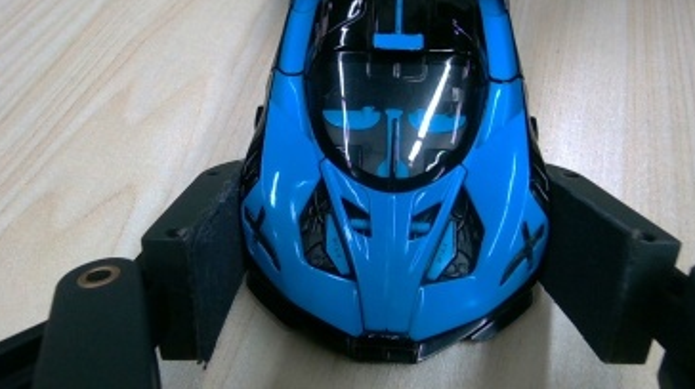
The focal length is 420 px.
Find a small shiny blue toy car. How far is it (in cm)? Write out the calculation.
Position in the image: (396, 185)
Edges: (247, 158), (543, 165)
Apparent size = √((543 − 247)² + (165 − 158)²) = 296 px
Physical size ≈ 6.0 cm
Distance from the camera = focal length × physical size / apparent size = 420 × 6.0 / 296 = 8.5 cm
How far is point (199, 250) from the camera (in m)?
0.065
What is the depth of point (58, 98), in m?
0.135
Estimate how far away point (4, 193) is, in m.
0.118
